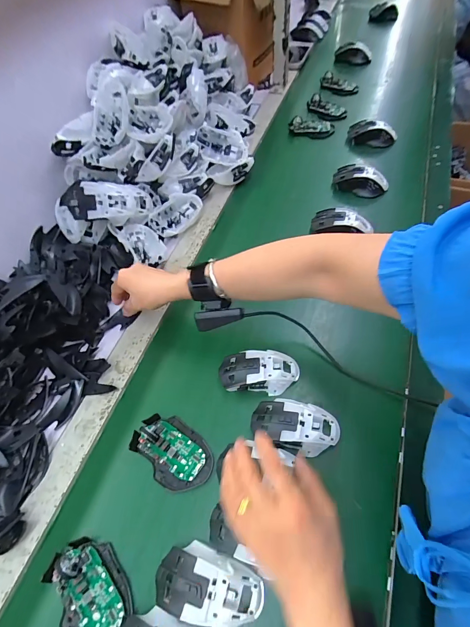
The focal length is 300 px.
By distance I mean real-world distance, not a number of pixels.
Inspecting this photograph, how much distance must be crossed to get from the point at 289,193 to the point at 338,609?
0.707m

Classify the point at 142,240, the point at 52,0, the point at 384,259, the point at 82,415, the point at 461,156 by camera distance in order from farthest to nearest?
1. the point at 461,156
2. the point at 52,0
3. the point at 142,240
4. the point at 82,415
5. the point at 384,259

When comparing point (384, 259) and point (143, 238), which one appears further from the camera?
point (143, 238)

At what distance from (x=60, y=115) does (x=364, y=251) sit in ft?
2.597

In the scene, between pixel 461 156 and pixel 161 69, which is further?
pixel 461 156

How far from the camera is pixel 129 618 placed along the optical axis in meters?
0.286

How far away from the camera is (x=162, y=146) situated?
0.636m

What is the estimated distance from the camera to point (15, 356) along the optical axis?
47.9 cm

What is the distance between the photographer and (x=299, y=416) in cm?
37.2

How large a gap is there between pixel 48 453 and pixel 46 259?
35.9 cm

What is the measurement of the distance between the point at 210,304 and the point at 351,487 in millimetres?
332

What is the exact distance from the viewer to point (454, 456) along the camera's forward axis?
219 millimetres

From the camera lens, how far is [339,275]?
33.7cm

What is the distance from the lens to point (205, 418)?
48.2 centimetres

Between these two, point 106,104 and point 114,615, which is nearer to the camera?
point 114,615

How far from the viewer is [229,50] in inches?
33.28

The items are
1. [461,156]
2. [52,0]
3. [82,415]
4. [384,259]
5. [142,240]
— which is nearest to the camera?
[384,259]

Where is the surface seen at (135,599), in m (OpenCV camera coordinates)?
(-0.109, 0.314, 0.300)

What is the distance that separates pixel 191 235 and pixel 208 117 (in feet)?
1.193

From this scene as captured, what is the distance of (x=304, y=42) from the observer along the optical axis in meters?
1.171

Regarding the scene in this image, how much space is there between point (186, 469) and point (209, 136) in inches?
26.68

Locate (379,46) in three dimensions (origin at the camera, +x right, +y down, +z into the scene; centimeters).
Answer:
(58.1, -103.0, 131.7)

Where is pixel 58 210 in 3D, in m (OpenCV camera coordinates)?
(-0.331, -0.185, 0.644)
